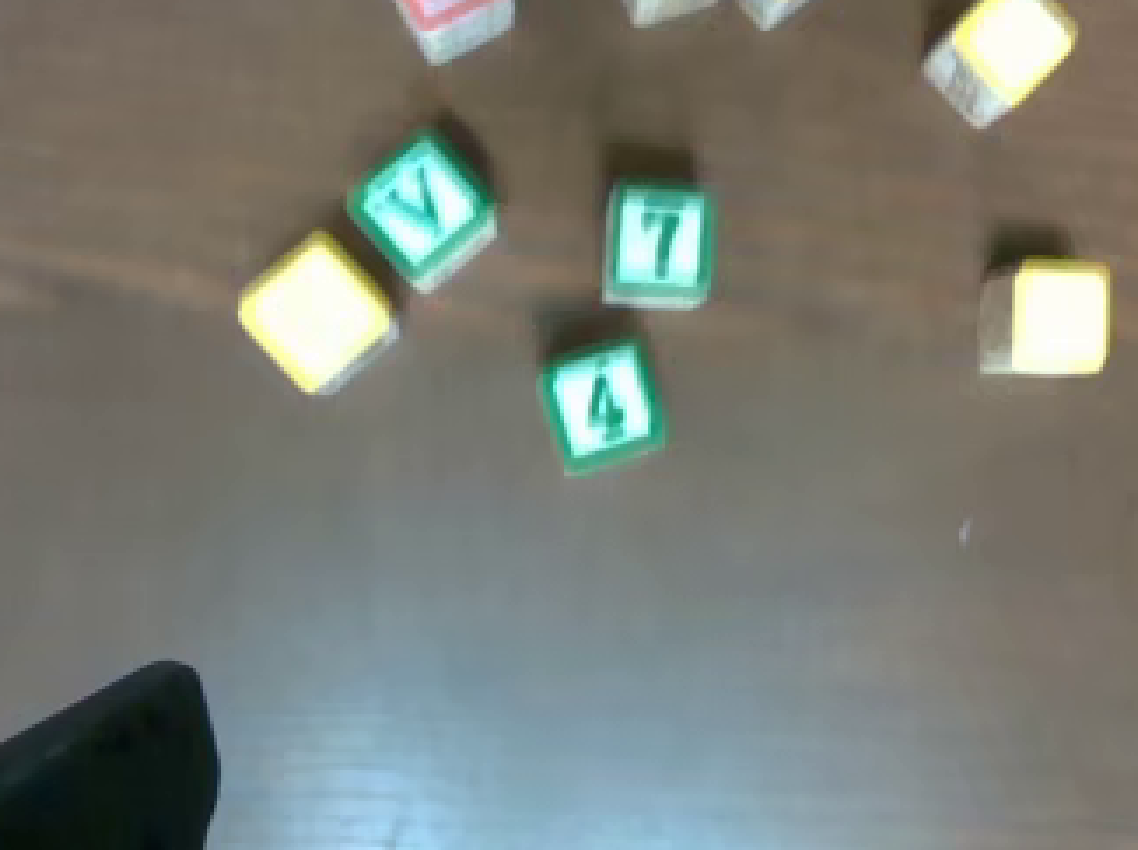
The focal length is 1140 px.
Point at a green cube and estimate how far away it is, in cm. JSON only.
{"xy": [425, 208], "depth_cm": 32.0}
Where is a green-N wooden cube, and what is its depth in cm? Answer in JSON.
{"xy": [656, 215], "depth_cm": 33.0}
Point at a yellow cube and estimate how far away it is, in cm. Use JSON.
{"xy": [316, 313], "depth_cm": 31.3}
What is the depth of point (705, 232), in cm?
33.2
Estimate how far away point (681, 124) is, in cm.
36.4
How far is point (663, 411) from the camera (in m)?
0.356
